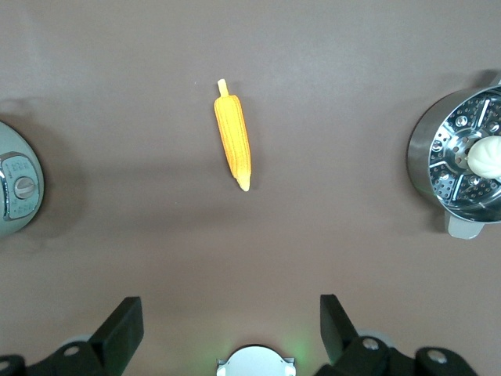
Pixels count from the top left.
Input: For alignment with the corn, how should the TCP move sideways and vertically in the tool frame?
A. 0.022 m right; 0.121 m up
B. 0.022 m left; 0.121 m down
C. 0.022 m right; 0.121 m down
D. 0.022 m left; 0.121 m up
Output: D.
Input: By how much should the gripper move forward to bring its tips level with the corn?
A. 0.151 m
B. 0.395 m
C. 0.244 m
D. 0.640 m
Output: B.
